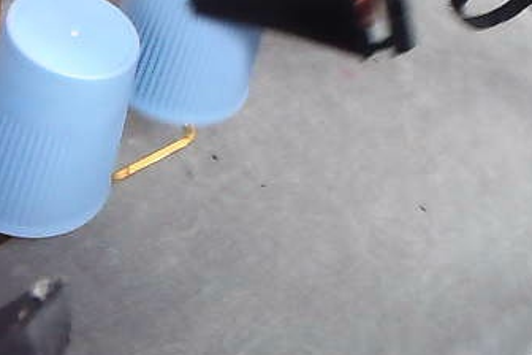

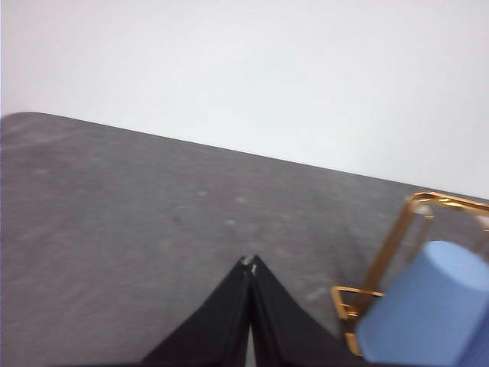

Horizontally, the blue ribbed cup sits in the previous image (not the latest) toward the left.
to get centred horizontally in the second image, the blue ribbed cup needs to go left.
